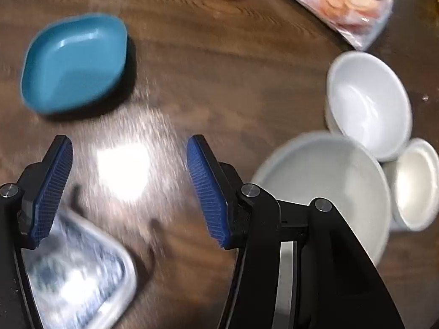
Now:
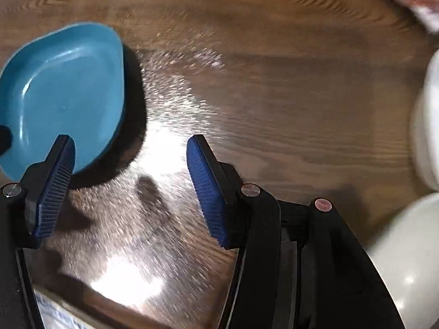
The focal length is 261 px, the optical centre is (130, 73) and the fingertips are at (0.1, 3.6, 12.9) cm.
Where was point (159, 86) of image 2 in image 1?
[147, 63]
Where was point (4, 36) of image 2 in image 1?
[31, 17]
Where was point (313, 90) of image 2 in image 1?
[251, 77]
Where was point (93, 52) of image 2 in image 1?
[104, 35]
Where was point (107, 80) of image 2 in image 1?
[112, 55]
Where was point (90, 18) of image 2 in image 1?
[105, 13]
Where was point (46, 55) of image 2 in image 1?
[68, 34]
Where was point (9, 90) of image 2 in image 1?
[36, 56]
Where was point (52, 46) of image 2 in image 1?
[73, 28]
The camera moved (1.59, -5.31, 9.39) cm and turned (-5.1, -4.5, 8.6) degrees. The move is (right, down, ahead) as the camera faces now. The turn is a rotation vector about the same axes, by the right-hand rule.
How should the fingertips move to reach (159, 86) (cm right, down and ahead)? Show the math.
In image 1: (147, 63)
Lens distortion: small
Without the rotation = (147, 63) rotated by (5.1, 4.5, -8.6) degrees = (164, 35)
Shift in y = 35 − 86 = -51 px
Pixels from centre = 35 − 73 = -38 px
Depth = (focal length × move down − pixels from centre × move ahead) ÷ shift = (261 × (-5.31) − (-38) × 9.39) ÷ (-51) = (-1385.91 − (-356.82)) ÷ (-51) = -1029.09 ÷ (-51) = 20.2 cm
Right of the camera = (x − centre x) × depth ÷ focal length = (159 − 130) × 20.2 ÷ 261 = 2.2 cm
Down from the camera = (y − centre y) × depth ÷ focal length = (86 − 73) × 20.2 ÷ 261 = 1.0 cm
From the fingertips = (right, down, depth) − fingertips = (2.2, 1.0, 20.2) − (0.1, 3.6, 12.9) = (2.1, -2.6, 7.3) cm
Between the fingers? no
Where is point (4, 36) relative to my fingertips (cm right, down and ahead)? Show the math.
In image 1: (31, 17)
Lens distortion: too large to triangulate
Depth ≈ 30.0 cm
Right of the camera ≈ -15.9 cm
Down from the camera ≈ -4.7 cm
From the fingertips = (right, down, depth) − fingertips = (-15.9, -4.7, 30.0) − (0.1, 3.6, 12.9) = (-16.0, -8.3, 17.1) cm
Between the fingers? no
